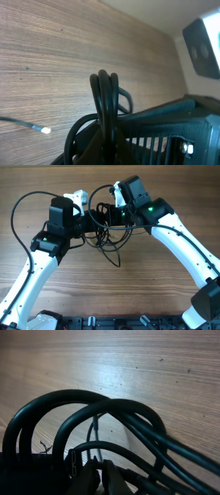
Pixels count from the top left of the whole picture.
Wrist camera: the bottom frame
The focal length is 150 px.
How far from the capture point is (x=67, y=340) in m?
0.409

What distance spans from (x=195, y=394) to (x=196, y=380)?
0.074 ft

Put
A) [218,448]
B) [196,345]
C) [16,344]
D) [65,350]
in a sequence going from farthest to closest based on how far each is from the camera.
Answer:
[16,344] > [65,350] > [196,345] > [218,448]

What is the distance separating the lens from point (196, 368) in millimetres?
259

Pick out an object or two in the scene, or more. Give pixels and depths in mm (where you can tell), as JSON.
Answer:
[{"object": "cables", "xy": [111, 405]}, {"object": "worktop", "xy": [138, 362], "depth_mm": 308}]

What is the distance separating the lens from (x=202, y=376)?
254mm

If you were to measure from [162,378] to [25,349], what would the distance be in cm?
48.6

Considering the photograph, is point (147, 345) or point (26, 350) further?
point (26, 350)

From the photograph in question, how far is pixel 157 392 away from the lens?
28.7 cm

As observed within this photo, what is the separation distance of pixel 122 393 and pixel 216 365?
0.164 m

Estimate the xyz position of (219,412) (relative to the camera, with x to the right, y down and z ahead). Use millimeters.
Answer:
(170, 0, 241)

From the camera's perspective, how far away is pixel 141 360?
30.5 cm

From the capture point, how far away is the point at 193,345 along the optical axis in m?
0.263

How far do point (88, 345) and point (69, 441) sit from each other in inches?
9.89

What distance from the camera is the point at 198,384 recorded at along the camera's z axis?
0.256m

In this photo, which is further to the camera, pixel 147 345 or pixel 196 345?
pixel 147 345

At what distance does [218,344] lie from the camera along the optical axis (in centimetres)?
24.7

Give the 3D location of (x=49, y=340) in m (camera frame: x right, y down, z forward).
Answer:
(-0.189, -0.224, 0.447)
